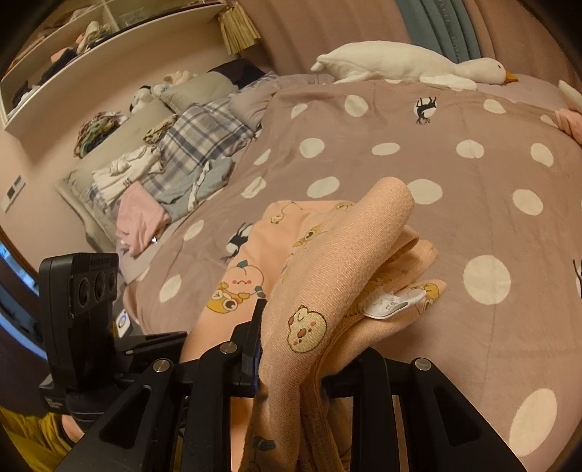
Determine whether the point at column 159, row 198 is positioned farther from the camera than the point at column 479, row 256. Return a boolean.
True

What's the range from the camera to the point at column 204, row 212?
0.571 metres.

Give the depth of the point at column 263, row 427 relative to the camera.
0.071 metres.

How far is the point at column 191, row 138 from me, looking through this camera?
0.763 metres.

